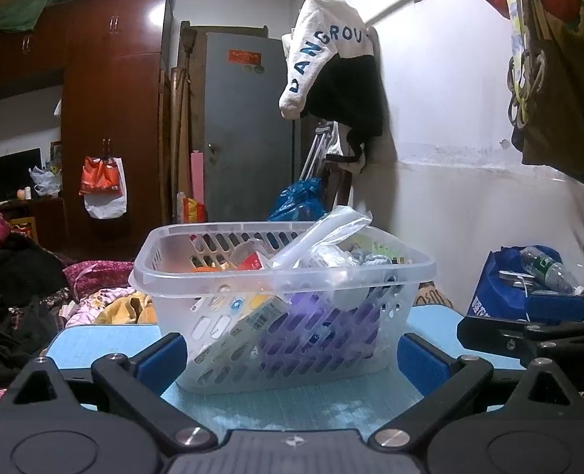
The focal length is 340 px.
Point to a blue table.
x=301, y=405
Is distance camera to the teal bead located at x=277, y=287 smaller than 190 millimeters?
I can't find the teal bead in this picture.
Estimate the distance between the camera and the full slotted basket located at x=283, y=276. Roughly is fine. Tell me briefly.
Maybe 257 millimeters.
